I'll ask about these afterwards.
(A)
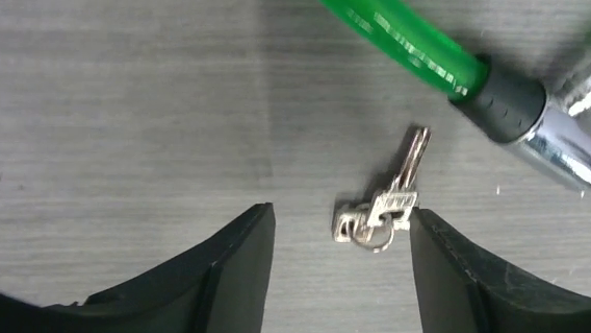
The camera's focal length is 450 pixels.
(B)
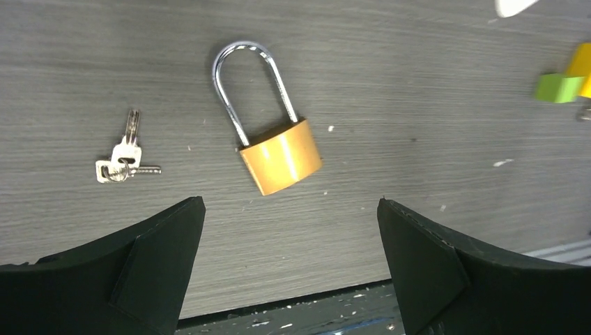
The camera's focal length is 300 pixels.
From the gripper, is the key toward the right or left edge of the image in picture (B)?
left
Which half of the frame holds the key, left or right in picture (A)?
right
